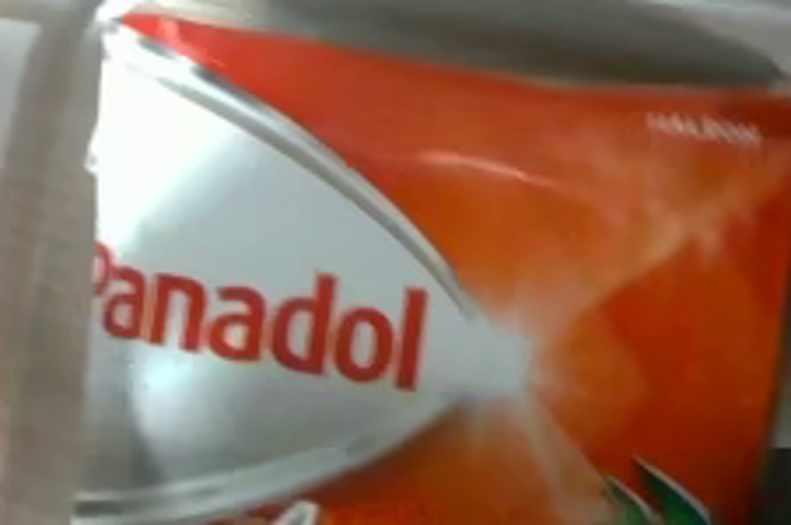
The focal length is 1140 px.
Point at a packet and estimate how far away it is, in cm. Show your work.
Location: (442, 267)
Edges: (90, 382), (761, 461)
Size in the image = √((761 − 90)² + (461 − 382)²) = 676 px
Physical size ≈ 5.9 cm
Depth = focal length × physical size / size in the image = 1140 × 5.9 / 676 = 9.9 cm
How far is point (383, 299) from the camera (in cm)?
9.9
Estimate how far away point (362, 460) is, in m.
0.097
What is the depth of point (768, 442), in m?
0.095
